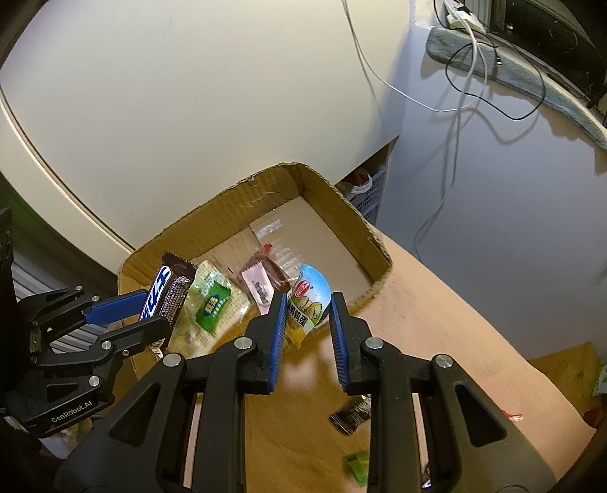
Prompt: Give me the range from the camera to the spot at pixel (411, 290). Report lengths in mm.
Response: Roughly 222 mm

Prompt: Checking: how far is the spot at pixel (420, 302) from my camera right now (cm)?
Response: Roughly 21.4 cm

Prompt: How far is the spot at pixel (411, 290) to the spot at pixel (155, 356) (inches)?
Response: Roughly 11.2 in

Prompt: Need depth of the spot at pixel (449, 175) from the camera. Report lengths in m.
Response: Roughly 0.507 m

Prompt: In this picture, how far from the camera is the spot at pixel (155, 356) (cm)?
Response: Roughly 19.0 cm

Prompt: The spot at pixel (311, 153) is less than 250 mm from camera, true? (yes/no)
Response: No

